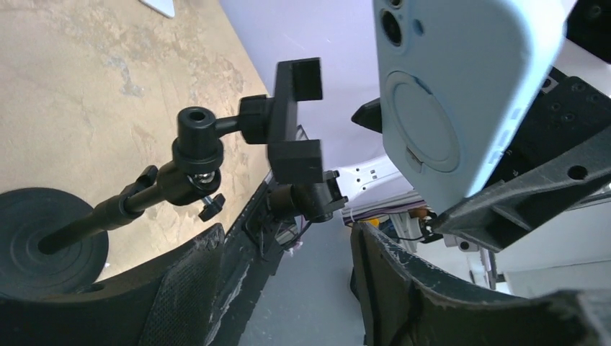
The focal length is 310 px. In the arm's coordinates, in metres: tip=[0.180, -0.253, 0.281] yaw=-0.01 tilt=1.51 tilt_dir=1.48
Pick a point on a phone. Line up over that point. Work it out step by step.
Phone: at (467, 52)
Going straight down, the gripper lands at: (33, 304)
Gap right in the picture ≈ -0.036 m (as if seen from straight overhead; perspective puts the point's pixel right of the landing spot)
Gap up in the picture ≈ 0.021 m
Picture right, in the arm's axes = (cos(yaw), sin(yaw)) = (cos(-0.01), sin(-0.01)) = (1.000, -0.010)
Picture up, in the arm's axes = (-sin(yaw), cos(yaw)) = (0.010, 1.000)
Move = gap right × picture right + gap up × picture up = -0.036 × (1.000, -0.010) + 0.021 × (0.010, 1.000) = (-0.036, 0.021) m
Target = tip + move = (0.180, -0.253) + (-0.036, 0.021) = (0.144, -0.232) m
Length of the move = √((-0.036)² + 0.021²) = 0.042 m
Lined up to begin with (within 0.02 m)? 0.042 ≥ 0.02, so no
